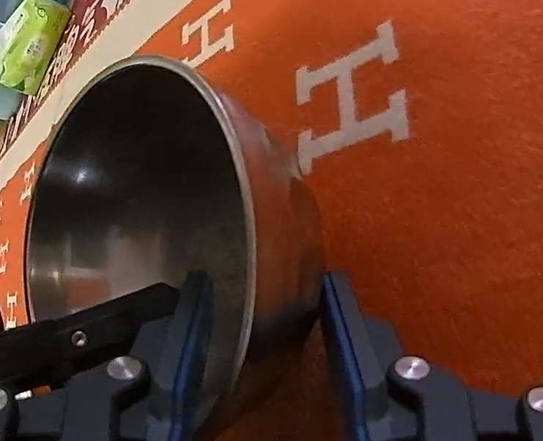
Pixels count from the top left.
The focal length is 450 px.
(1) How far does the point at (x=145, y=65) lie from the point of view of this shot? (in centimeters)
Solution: 11.9 cm.
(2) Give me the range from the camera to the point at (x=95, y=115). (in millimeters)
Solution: 143 mm.
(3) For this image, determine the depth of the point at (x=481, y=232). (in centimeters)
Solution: 10.7 cm.
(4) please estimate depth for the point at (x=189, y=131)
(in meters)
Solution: 0.147 m.
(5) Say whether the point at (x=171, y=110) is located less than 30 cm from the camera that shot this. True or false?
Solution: True.
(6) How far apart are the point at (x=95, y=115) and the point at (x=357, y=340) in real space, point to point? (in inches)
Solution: 4.4 in.
